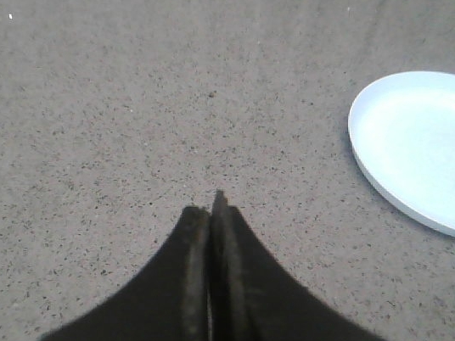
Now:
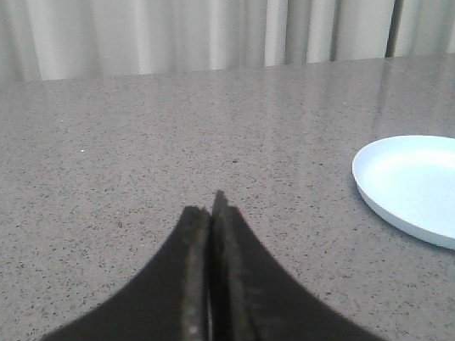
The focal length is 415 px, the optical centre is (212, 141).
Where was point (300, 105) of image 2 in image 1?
[295, 10]
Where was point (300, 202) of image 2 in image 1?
[283, 159]
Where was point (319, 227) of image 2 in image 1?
[302, 196]
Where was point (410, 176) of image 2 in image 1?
[411, 126]
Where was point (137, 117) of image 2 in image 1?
[95, 20]
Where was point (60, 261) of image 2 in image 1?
[1, 237]
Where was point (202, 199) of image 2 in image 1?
[170, 152]
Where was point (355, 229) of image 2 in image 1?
[342, 200]
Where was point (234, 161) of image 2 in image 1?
[211, 95]
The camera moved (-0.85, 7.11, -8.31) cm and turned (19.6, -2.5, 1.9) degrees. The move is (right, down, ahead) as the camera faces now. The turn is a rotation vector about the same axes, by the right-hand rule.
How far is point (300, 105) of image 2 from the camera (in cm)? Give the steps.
Same point in image 1: (295, 10)
Lens distortion: small
Corrected for the turn = (295, 10) rotated by (-19.6, 2.5, -1.9) degrees = (308, 153)
Shift in y = 153 - 105 = 48 px
Pixels from centre = 153 - 141 = 12 px
Depth = (focal length * move down - pixels from centre * move ahead) / shift = (415 * 7.11 - 12 * (-8.31)) / 48 = (2950.65 - (-99.72)) / 48 = 3050.37 / 48 = 63.5 cm
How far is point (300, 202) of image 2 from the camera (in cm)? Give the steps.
Same point in image 1: (283, 159)
Lens distortion: small
Corrected for the turn = (283, 159) rotated by (-19.6, 2.5, -1.9) degrees = (311, 307)
Shift in y = 307 - 202 = 105 px
Pixels from centre = 307 - 141 = 166 px
Depth = (focal length * move down - pixels from centre * move ahead) / shift = (415 * 7.11 - 166 * (-8.31)) / 105 = (2950.65 - (-1379.46)) / 105 = 4330.11 / 105 = 41.2 cm
